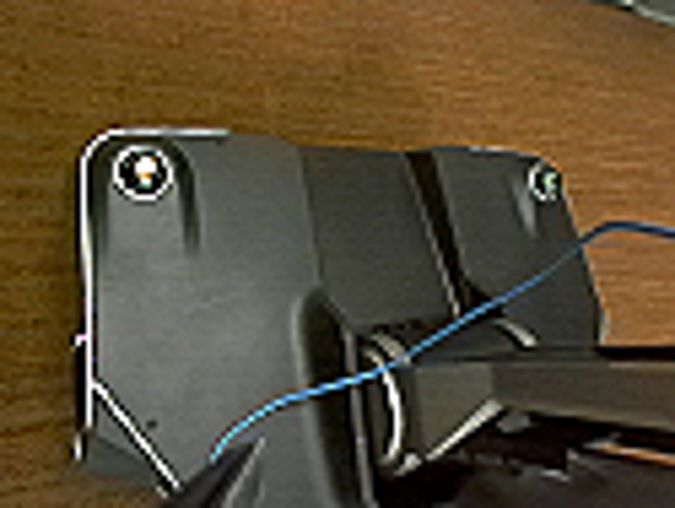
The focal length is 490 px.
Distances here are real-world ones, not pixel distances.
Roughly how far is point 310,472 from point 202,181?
0.302m

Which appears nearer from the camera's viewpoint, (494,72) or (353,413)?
(353,413)

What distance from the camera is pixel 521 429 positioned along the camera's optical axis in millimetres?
380

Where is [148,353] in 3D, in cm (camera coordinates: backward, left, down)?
(-43.3, 16.8, 8.9)

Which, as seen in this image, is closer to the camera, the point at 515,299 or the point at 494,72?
the point at 515,299

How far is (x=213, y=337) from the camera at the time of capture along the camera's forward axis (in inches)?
18.01

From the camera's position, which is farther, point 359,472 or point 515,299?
point 515,299

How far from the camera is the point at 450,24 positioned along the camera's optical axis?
3.407 ft

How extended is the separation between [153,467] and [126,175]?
265 millimetres

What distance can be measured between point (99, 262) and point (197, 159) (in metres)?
0.141

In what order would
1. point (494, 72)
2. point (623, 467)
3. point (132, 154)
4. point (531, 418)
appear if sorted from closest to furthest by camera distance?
point (623, 467), point (531, 418), point (132, 154), point (494, 72)

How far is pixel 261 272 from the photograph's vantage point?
49.4cm

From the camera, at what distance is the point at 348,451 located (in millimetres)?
450

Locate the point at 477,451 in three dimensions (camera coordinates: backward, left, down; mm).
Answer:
(-385, -109, 154)

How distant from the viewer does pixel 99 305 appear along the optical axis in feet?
1.409

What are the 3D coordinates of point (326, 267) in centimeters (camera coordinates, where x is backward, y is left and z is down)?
(-56.2, 1.3, 1.5)

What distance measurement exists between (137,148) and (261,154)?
5.07 inches

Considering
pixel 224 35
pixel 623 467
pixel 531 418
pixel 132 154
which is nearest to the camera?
pixel 623 467

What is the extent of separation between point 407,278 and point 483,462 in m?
0.261

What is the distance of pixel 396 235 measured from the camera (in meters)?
0.625

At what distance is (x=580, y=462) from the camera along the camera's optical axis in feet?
1.076

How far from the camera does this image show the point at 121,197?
46.1 cm

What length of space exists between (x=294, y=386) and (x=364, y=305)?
13.9 cm
